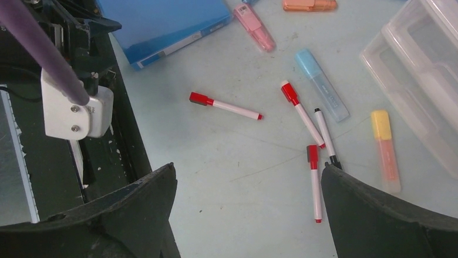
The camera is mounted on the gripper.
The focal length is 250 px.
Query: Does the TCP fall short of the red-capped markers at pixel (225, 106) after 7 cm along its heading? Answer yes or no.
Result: yes
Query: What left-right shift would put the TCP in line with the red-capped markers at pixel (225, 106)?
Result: 0.035 m left
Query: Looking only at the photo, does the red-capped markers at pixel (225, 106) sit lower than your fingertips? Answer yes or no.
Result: no
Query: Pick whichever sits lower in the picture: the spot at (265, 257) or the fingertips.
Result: the spot at (265, 257)
